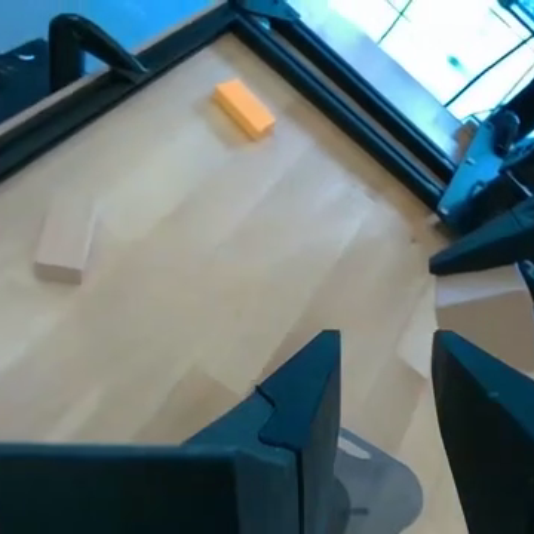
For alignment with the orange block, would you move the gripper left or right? Left
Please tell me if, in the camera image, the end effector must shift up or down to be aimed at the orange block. Up
